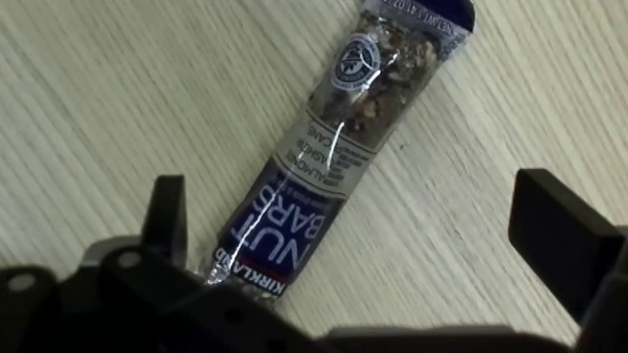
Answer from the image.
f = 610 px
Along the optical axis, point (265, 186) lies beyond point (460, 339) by 13 cm.
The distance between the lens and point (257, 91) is 24 cm.
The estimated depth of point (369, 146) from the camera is 23 cm.
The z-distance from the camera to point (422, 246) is 26 cm.
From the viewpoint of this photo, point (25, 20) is 22 cm away.
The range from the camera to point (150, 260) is 11 cm.
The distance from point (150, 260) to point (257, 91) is 14 cm.
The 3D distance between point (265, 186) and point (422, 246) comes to 7 cm.
